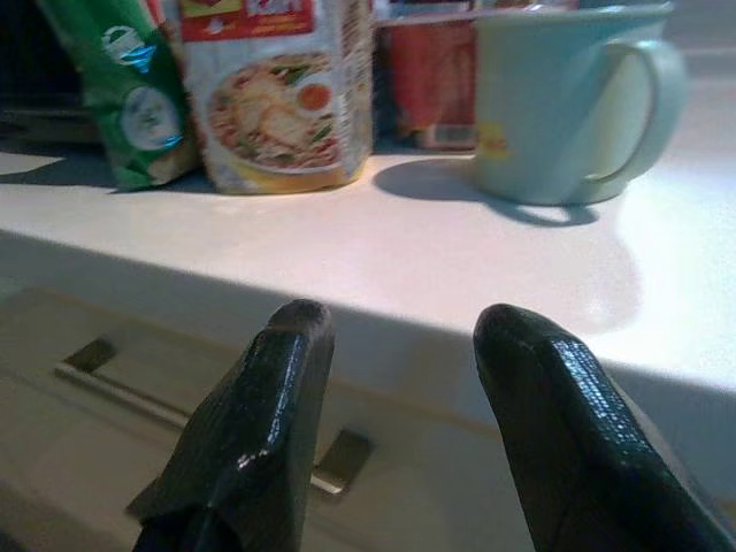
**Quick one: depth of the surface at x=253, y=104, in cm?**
The depth is 24.3 cm.

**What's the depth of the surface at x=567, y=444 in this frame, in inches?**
It's roughly 2.5 in from the lens.

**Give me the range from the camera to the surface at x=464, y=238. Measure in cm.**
Roughly 20.0 cm.

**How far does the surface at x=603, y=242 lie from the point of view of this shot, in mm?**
Its depth is about 189 mm.

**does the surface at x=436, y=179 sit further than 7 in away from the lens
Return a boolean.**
true

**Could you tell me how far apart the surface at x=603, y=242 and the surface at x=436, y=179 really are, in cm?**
That's roughly 11.0 cm.

